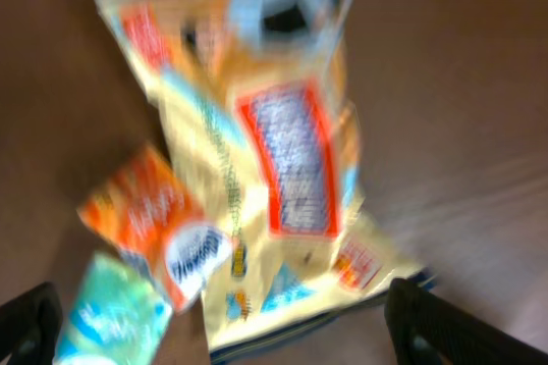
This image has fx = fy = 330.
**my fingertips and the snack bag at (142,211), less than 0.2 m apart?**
yep

